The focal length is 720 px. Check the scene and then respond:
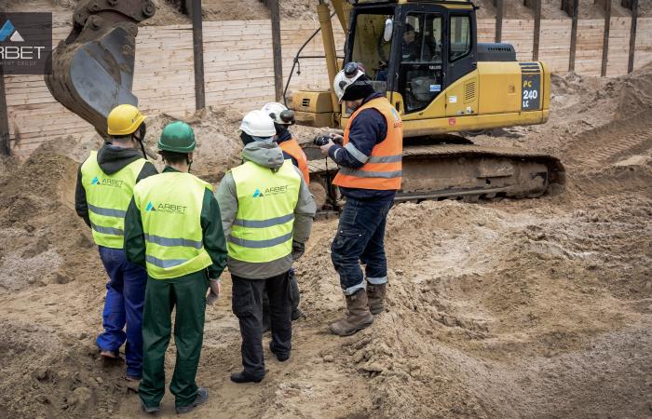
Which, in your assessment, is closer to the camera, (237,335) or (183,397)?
(183,397)

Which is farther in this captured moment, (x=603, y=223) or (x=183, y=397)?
(x=603, y=223)

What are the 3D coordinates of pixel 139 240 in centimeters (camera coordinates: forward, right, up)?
(466, -121, -20)

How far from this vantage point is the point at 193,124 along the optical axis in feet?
43.5

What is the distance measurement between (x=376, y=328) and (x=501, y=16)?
15.7m

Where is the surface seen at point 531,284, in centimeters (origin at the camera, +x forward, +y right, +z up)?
(727, 208, -76)

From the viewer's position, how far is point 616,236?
8.59 m

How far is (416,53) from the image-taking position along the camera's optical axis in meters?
10.3

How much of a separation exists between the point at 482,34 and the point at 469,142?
8.31m

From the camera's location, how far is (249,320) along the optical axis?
5.14 m

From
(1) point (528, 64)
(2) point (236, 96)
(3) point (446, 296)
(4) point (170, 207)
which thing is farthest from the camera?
(2) point (236, 96)

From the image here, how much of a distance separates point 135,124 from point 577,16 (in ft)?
64.0

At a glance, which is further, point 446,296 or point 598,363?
point 446,296

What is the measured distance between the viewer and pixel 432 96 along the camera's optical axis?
416 inches

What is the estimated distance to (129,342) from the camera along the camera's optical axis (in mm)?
5223

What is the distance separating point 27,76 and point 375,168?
7.99 m

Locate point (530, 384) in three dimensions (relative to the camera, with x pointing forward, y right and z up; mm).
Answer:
(5398, 1536, -1312)

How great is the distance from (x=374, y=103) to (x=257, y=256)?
5.21 feet

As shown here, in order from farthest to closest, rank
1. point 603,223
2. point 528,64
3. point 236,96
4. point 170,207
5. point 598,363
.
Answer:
point 236,96 → point 528,64 → point 603,223 → point 598,363 → point 170,207

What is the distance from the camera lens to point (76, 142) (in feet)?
39.2

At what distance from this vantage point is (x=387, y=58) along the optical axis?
10.6 meters

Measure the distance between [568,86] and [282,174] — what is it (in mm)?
16287

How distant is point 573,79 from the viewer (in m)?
20.1
